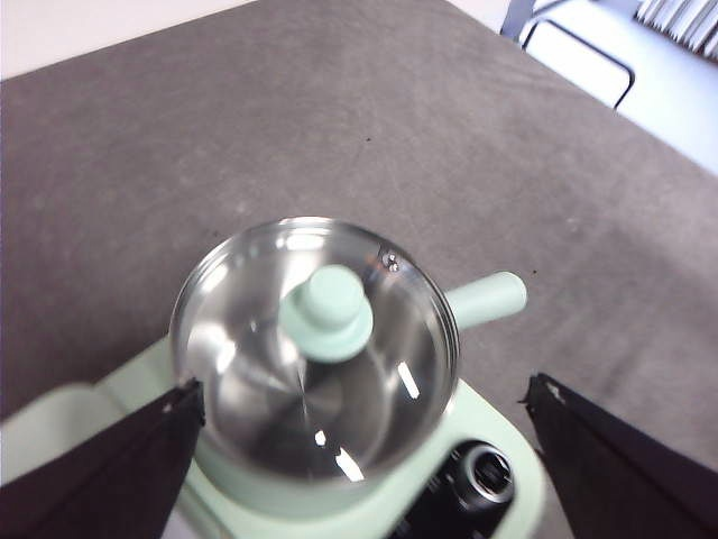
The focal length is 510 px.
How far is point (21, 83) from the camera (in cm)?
53.4
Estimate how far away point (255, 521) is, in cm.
29.4
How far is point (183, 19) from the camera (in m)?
0.657
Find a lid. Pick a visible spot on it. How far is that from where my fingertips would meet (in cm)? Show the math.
Where the fingertips would meet: at (371, 392), depth: about 12.3 cm
Lid: at (316, 343), depth: about 25.4 cm
Ahead = object depth - fingertip depth = 25.4 - 12.3 = 13.1 cm
Right of the fingertips: about -2.6 cm
Down from the fingertips: about 0.7 cm
Total distance = sqrt(ahead^2 + right^2 + down^2) = sqrt(13.1^2 + (-2.6)^2 + 0.7^2) = 13.4 cm
